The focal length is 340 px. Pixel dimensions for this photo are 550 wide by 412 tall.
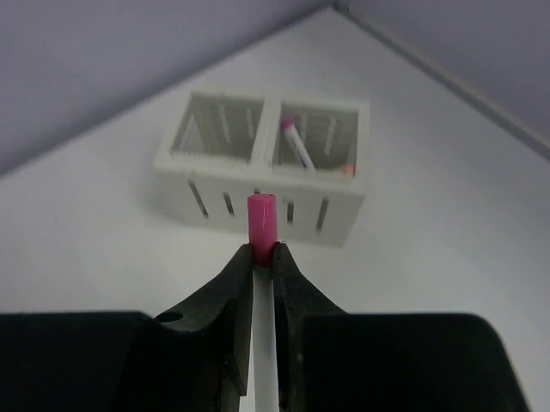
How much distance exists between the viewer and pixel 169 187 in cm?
31.7

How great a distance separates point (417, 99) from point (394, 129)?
0.236 feet

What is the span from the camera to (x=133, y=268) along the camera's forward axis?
0.392 m

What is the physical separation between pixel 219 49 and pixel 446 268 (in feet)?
1.487

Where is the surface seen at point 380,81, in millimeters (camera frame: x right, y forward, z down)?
(162, 530, -200)

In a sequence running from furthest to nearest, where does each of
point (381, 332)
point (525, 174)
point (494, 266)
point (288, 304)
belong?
1. point (525, 174)
2. point (494, 266)
3. point (288, 304)
4. point (381, 332)

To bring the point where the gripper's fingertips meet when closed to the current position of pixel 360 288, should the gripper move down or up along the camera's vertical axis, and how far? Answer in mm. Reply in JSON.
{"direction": "down", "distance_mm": 70}

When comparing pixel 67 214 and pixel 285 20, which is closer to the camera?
pixel 67 214

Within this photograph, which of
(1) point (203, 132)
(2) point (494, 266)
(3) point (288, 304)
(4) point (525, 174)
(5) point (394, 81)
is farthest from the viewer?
(5) point (394, 81)

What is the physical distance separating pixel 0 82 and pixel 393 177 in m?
0.483

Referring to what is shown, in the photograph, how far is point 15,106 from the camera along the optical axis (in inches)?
16.12

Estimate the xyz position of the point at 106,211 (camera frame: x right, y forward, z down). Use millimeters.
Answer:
(-215, 429, 4)

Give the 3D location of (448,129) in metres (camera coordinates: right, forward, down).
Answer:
(0.246, 0.483, -0.114)

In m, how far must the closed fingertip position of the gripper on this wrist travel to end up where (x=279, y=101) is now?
0.218

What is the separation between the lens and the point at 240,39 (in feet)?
1.789

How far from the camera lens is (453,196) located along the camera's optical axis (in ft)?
1.410

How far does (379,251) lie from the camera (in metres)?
0.396

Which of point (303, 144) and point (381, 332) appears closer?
point (381, 332)

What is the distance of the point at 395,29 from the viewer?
0.588 metres

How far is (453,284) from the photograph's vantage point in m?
0.376

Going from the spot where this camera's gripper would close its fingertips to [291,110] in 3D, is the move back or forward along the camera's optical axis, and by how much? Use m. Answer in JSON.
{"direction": "forward", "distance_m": 0.182}

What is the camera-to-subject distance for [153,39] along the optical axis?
1.498 ft

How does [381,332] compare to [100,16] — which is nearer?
[381,332]

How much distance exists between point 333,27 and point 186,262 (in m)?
0.476

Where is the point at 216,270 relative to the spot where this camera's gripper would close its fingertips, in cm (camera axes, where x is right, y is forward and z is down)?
(-6.4, 23.9, 5.2)

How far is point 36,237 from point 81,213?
0.188 feet

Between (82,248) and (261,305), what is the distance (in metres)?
0.348
